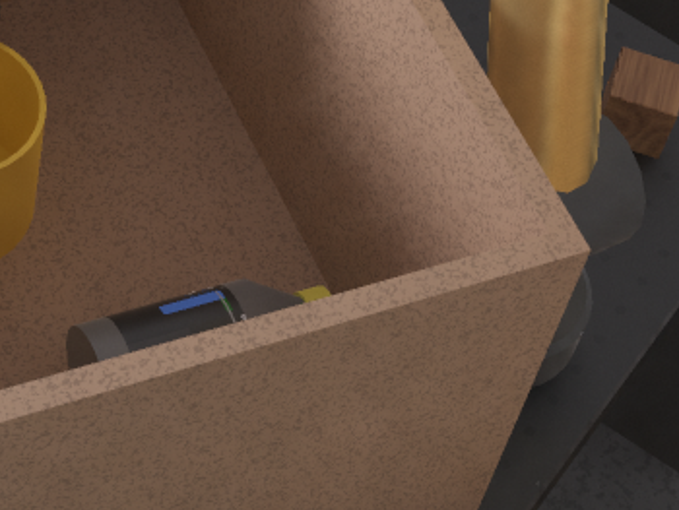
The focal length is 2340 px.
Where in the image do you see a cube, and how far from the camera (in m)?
(645, 99), 1.250 m

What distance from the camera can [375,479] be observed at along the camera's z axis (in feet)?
3.409

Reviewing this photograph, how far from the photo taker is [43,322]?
1.144 metres

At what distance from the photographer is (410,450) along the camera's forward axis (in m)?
1.030

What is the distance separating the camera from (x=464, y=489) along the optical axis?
3.582 ft

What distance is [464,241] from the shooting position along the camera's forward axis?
40.37 inches

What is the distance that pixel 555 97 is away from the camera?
1.045 m

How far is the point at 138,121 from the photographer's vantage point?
1227mm

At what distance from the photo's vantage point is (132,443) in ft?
2.993

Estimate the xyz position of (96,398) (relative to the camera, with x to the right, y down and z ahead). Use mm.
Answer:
(-89, 53, 871)
